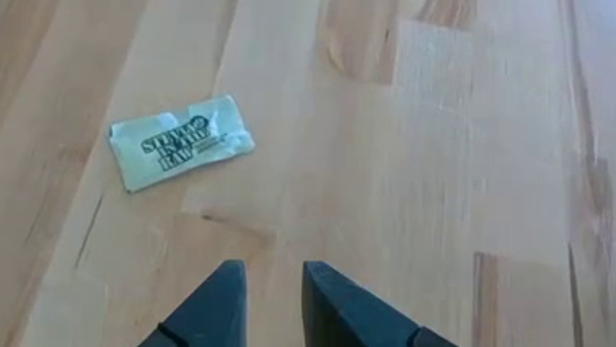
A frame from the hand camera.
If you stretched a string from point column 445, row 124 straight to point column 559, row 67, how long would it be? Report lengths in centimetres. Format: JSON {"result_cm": 8.0}
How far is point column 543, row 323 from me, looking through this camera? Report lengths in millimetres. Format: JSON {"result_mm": 235}
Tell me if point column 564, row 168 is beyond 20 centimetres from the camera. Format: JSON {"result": true}
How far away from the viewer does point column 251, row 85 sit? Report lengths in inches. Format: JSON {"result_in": 10.3}
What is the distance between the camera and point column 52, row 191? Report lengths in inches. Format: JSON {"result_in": 8.6}
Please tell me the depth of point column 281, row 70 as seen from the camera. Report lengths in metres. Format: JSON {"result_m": 0.270}
